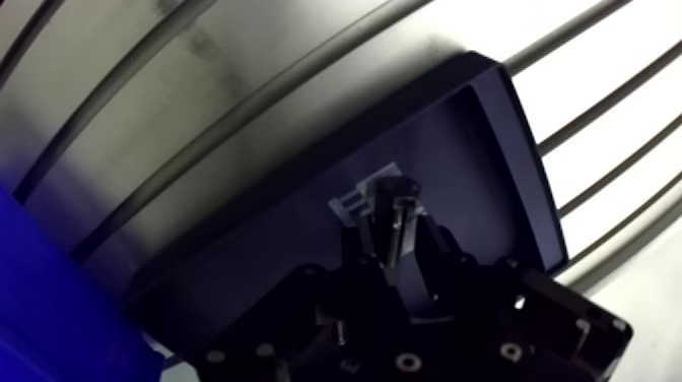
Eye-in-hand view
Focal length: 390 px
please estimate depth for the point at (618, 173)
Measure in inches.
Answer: ~7.7 inches
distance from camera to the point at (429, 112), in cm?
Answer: ~16.1 centimeters
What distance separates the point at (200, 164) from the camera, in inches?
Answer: ~6.8 inches
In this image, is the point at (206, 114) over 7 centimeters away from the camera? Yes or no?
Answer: yes
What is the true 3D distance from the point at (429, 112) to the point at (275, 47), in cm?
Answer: ~7.0 centimeters
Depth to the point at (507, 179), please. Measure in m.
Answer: ~0.171 meters
